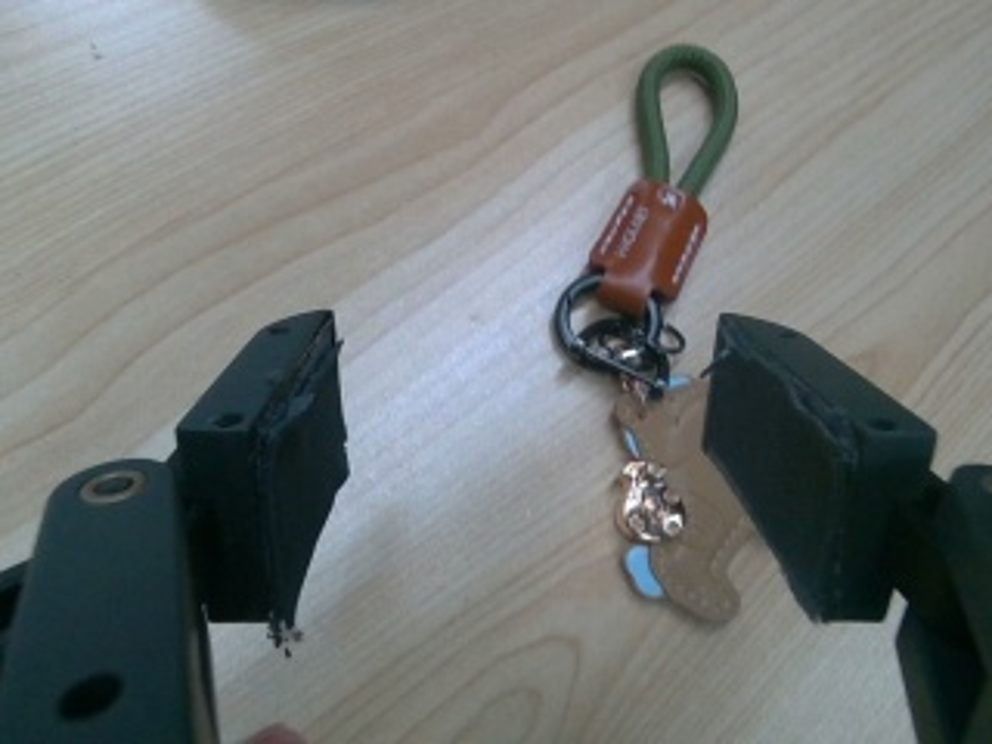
- the keychain distance to camera (metres): 0.16
